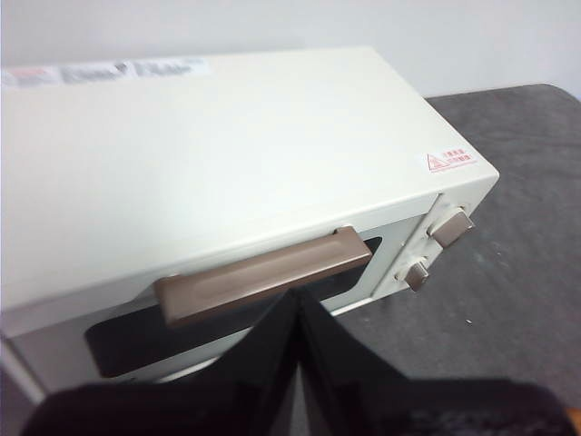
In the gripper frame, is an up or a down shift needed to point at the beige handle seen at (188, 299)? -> Move the gripper down.
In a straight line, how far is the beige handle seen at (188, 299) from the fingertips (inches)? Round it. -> I'd put it at 5 inches.
